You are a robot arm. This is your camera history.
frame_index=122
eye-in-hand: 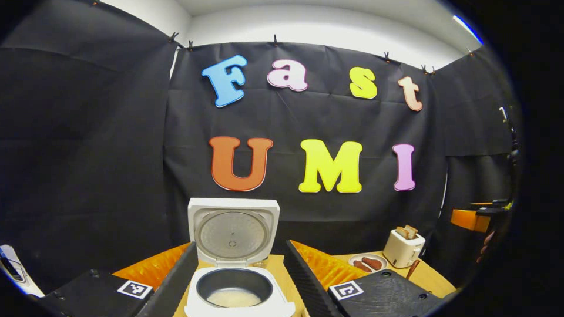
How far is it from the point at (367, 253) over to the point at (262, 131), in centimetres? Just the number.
84.6
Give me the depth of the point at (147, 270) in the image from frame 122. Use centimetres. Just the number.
7.2
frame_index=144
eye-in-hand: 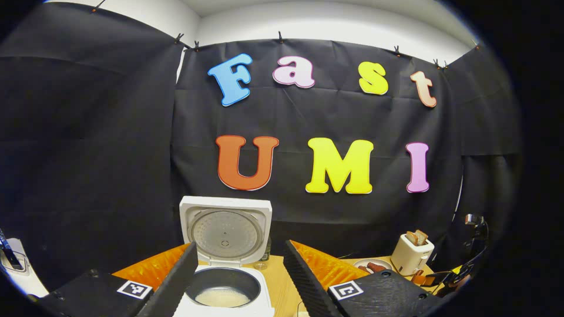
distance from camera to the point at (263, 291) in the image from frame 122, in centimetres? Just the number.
38.4
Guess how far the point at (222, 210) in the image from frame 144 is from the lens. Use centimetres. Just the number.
39.7
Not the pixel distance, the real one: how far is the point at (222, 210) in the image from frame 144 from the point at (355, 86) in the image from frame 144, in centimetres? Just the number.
89.7
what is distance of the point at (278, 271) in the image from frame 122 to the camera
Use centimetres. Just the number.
61.6
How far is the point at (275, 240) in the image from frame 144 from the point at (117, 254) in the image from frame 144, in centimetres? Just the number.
76.3
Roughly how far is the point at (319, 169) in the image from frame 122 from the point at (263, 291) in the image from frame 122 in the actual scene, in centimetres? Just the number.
65.6
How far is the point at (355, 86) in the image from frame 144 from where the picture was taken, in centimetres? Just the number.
86.2
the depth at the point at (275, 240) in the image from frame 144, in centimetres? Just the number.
83.2
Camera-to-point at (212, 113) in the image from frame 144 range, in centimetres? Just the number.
90.8
